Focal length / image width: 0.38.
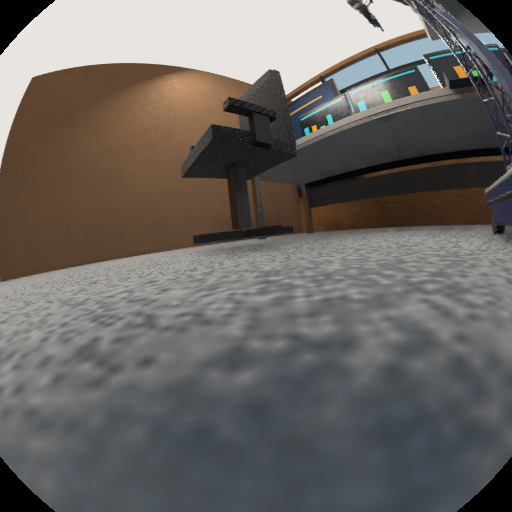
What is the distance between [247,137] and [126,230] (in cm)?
186.3

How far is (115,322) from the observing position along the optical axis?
13.4cm

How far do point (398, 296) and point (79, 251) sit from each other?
8.371 ft

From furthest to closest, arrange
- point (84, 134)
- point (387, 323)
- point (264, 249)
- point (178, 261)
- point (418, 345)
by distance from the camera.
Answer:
point (84, 134), point (264, 249), point (178, 261), point (387, 323), point (418, 345)

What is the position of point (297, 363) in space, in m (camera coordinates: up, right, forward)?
(-0.048, 0.019, 0.078)

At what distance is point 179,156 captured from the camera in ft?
7.287

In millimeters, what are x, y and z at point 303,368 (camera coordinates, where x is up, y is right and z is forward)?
(-49, 21, 73)

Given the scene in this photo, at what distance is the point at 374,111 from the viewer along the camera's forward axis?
0.792m

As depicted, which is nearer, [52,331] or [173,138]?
[52,331]

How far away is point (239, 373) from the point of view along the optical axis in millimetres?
75

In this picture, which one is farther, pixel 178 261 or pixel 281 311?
pixel 178 261

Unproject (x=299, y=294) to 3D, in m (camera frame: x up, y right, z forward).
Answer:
(-0.035, 0.040, 0.175)

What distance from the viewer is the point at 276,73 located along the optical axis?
0.889 m

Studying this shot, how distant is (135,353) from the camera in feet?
0.295

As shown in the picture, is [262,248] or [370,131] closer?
[262,248]

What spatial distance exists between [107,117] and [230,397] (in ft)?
10.045

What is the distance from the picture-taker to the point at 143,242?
2037 millimetres

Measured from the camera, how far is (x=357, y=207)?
8.479ft

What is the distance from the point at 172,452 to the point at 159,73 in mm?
3720

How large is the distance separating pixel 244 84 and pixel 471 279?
4.221 metres

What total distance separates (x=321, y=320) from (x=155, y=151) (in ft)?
8.868

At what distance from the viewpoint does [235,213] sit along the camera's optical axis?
102.2cm

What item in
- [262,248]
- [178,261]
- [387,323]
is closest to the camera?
[387,323]
